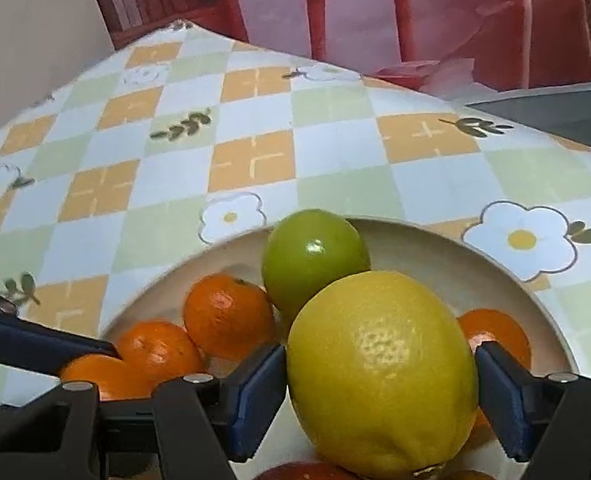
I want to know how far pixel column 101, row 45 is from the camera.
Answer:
111.3 cm
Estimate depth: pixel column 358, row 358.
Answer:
12.2 cm
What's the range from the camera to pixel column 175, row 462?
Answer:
7.1 cm
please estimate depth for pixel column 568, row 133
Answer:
90.6 cm
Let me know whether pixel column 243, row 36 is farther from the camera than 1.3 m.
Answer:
No
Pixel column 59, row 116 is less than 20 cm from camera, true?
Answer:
No
